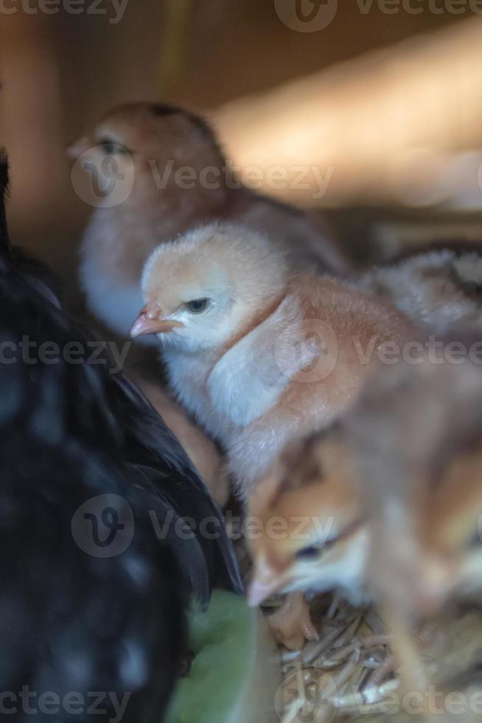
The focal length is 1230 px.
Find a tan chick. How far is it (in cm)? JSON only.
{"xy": [258, 341], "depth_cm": 25.1}
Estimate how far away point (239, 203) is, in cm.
27.6
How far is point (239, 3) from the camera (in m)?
0.29
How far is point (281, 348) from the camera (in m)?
0.25
